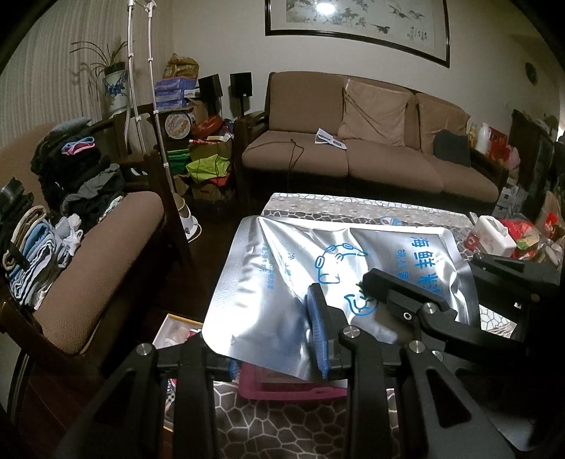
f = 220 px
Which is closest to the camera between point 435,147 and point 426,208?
point 426,208
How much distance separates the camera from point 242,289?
9.6 centimeters
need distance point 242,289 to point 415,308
8.4 centimeters
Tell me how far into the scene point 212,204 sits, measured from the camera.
146.2 centimeters
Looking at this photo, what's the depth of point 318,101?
139.6 centimeters
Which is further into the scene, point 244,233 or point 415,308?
point 244,233
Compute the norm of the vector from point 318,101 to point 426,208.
117.7 centimeters
